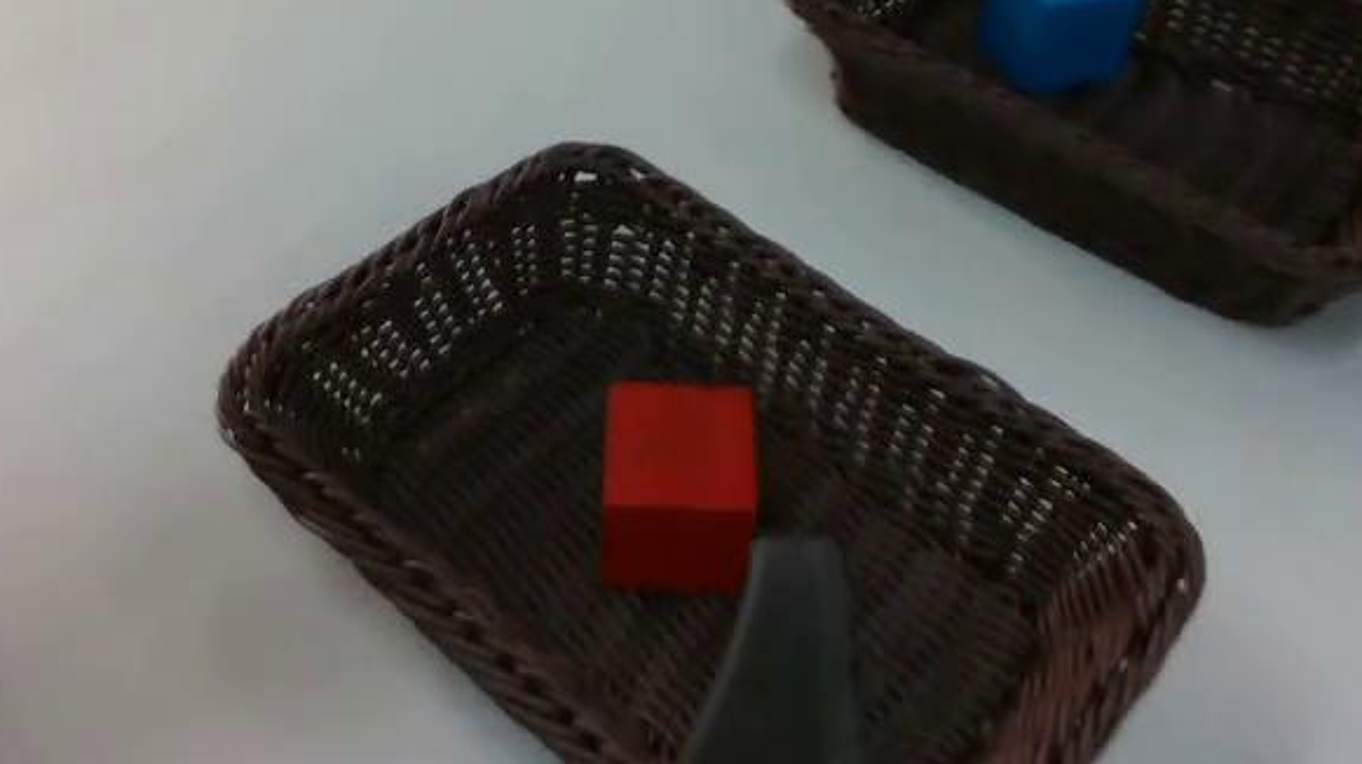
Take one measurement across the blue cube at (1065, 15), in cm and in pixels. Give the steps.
Physical size ~ 7.1 cm
Edges: (983, 15), (1140, 15)
Size in pixels = 1140 - 983 = 157 px
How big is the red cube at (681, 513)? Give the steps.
Physical size ~ 6.9 cm
Edges: (681, 385), (681, 591)
Size in pixels = 591 - 385 = 206 px
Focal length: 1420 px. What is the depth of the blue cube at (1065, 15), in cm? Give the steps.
Depth = focal length * physical size / size in pixels = 1420 * 7.1 / 157 = 64.2 cm
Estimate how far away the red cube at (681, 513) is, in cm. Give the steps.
Depth = focal length * physical size / size in pixels = 1420 * 6.9 / 206 = 47.6 cm
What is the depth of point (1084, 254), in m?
0.628
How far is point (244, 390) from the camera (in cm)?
47.9
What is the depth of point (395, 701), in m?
0.463
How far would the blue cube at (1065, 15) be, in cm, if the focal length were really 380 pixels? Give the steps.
Depth = focal length * physical size / size in pixels = 380 * 7.1 / 157 = 17.2 cm
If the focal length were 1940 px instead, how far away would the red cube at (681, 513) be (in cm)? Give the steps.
Depth = focal length * physical size / size in pixels = 1940 * 6.9 / 206 = 65.0 cm
